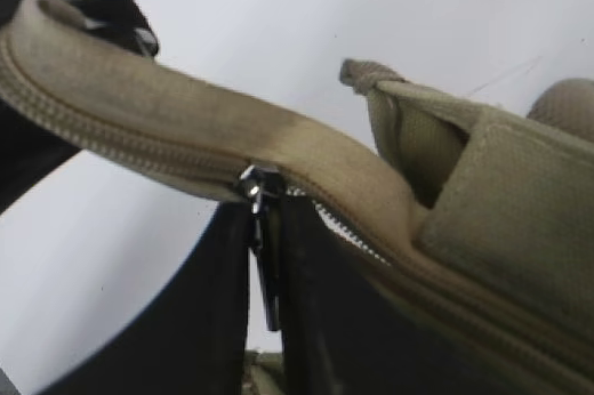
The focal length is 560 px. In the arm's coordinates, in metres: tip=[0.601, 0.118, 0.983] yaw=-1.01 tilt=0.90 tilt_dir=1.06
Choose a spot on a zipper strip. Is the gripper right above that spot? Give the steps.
Zipper strip: at (134, 118)
Spot straight below the gripper: (468, 287)
Offset right in the picture ≈ -0.010 m
Offset up in the picture ≈ 0.020 m
Picture right, in the arm's axes = (cos(yaw), sin(yaw)) = (cos(-1.01), sin(-1.01)) = (0.532, -0.847)
Picture up, in the arm's axes = (-sin(yaw), cos(yaw)) = (0.847, 0.532)
Move = offset right · picture right + offset up · picture up = -0.010 · (0.532, -0.847) + 0.020 · (0.847, 0.532) = (0.012, 0.019) m
New position = tip + move = (0.601, 0.118) + (0.012, 0.019) = (0.613, 0.137) m
Distance to move = √(0.012² + 0.019²) = 0.022 m
Lined up (within 0.02 m)? 0.022 ≥ 0.02, so no
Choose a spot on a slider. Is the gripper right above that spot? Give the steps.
Slider: at (253, 185)
Spot straight below the gripper: (468, 287)
Offset right in the picture ≈ 0.004 m
Offset up in the picture ≈ 0.010 m
Picture right, in the arm's axes = (cos(yaw), sin(yaw)) = (cos(-1.01), sin(-1.01)) = (0.532, -0.847)
Picture up, in the arm's axes = (-sin(yaw), cos(yaw)) = (0.847, 0.532)
Move = offset right · picture right + offset up · picture up = 0.004 · (0.532, -0.847) + 0.010 · (0.847, 0.532) = (0.011, 0.002) m
New position = tip + move = (0.601, 0.118) + (0.011, 0.002) = (0.612, 0.120) m
Distance to move = √(0.011² + 0.002²) = 0.011 m
Lined up (within 0.02 m)? 0.011 < 0.02, so yes
